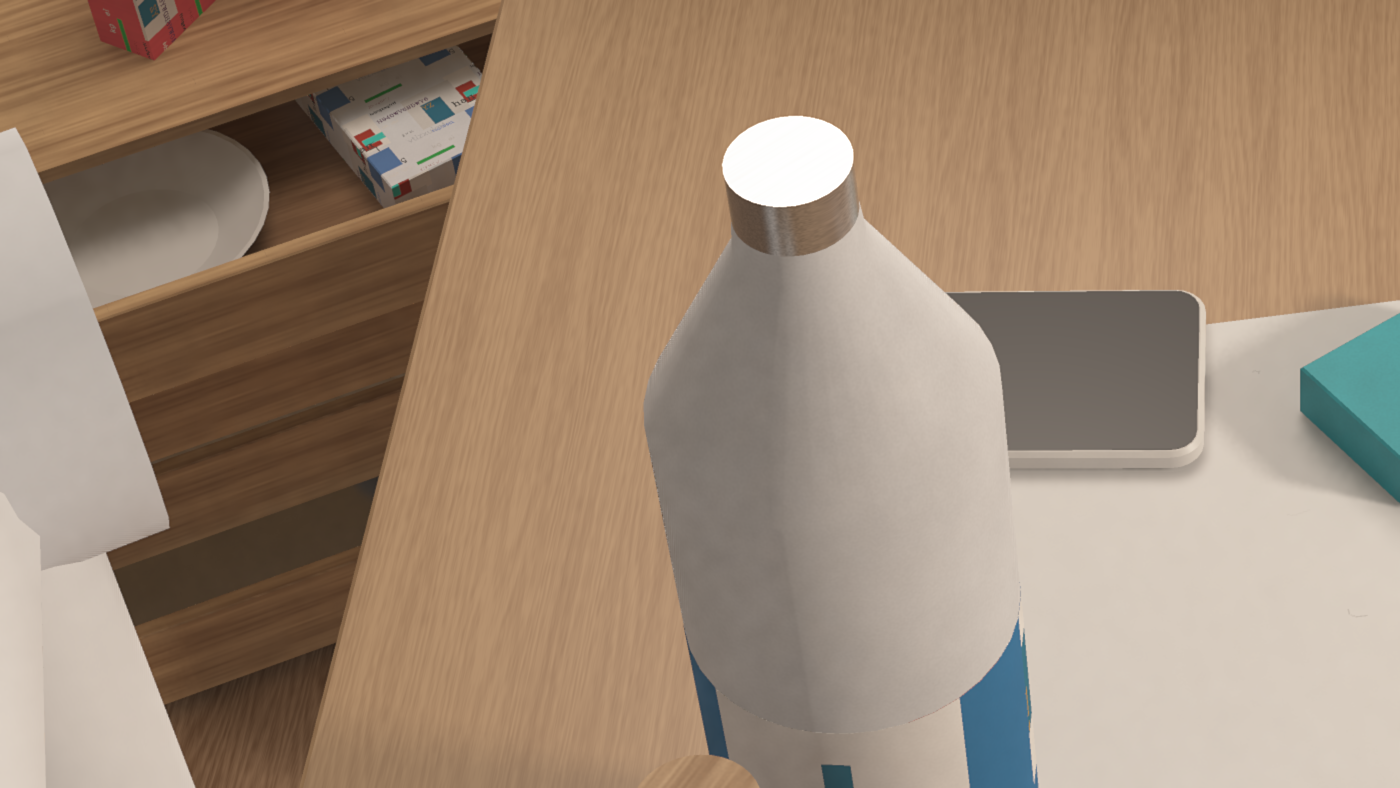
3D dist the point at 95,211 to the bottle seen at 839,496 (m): 1.353
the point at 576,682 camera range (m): 1.118
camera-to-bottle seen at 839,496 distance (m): 0.836
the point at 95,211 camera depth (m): 2.124
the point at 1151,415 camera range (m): 1.154
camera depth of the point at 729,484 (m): 0.843
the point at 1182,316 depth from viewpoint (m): 1.183
